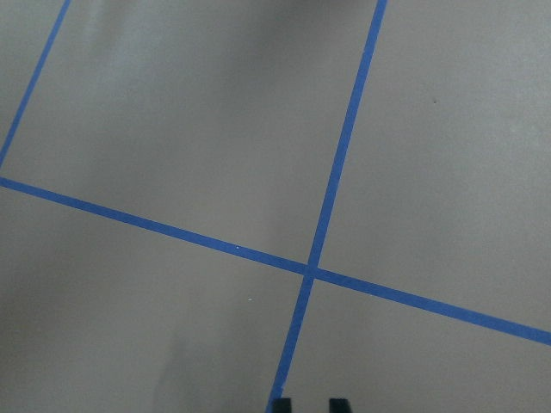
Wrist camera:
What's the depth to the surface at (x=109, y=248), in meters?
=> ~0.420 m.
Which has more distance from the camera: the surface at (x=256, y=122) or the surface at (x=488, y=318)?
=> The surface at (x=256, y=122).
In the actual world, the surface at (x=204, y=51) is how far from the surface at (x=488, y=318), in meters?
=> ~0.391 m.
From where this photo was taken, how far away is the surface at (x=526, y=251), in meters?
=> ~0.333 m.
